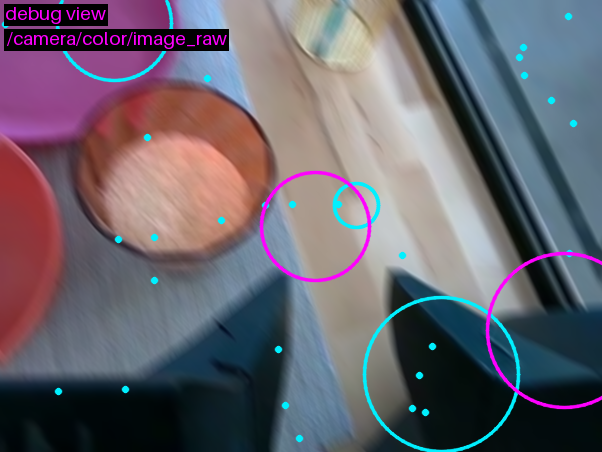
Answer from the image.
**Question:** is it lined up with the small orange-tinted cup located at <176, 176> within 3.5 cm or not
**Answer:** No

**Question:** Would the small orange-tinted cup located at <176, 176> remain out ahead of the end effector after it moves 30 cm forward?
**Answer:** No

